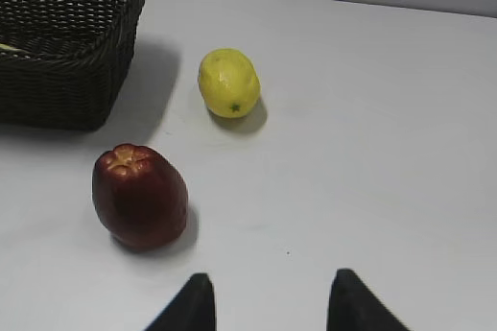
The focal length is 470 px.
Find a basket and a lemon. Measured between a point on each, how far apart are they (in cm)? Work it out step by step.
Basket: at (47, 68), depth ≈ 36.9 cm
Lemon: at (228, 82), depth ≈ 41.3 cm
Difference across the image ≈ 13.6 cm
Depth difference = 41.3 - 36.9 = 4.4 cm
Straight-line distance = √(difference across the image² + depth difference²) = √(13.6² + 4.4²) = 14.3 cm
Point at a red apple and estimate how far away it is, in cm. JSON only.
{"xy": [140, 196], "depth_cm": 31.8}
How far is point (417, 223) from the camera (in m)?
0.369
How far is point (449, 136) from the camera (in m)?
0.430
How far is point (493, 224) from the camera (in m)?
0.367
